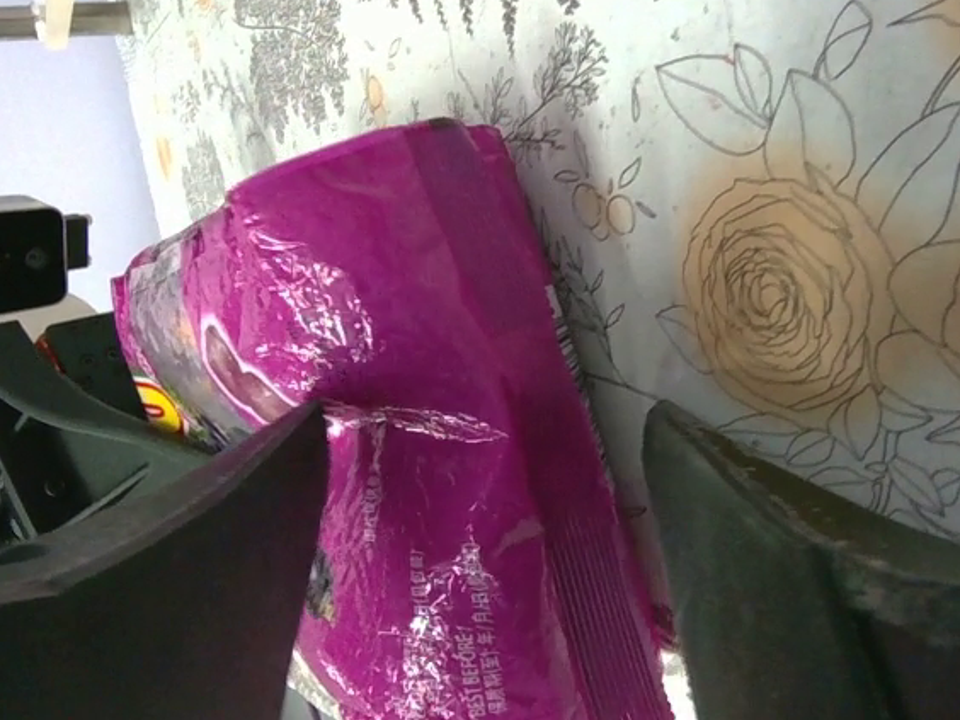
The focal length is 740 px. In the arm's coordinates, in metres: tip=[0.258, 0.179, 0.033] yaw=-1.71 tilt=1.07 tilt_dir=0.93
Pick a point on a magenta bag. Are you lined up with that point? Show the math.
Magenta bag: pixel (349, 293)
Going straight down, the gripper lands at: (486, 413)
Offset right in the image ≈ -0.011 m
Offset up in the image ≈ 0.028 m
Image right, in the arm's axes = (cos(yaw), sin(yaw)) = (cos(-1.71), sin(-1.71)) = (-0.139, -0.990)
Image up, in the arm's axes = (-sin(yaw), cos(yaw)) = (0.990, -0.139)
Move = offset right × image right + offset up × image up = -0.011 × (-0.139, -0.990) + 0.028 × (0.990, -0.139) = (0.029, 0.007) m
New position = tip + move = (0.258, 0.179) + (0.029, 0.007) = (0.287, 0.186) m
Distance to move = √(0.029² + 0.007²) = 0.030 m
Lined up (within 0.02 m)? 0.030 ≥ 0.02, so no
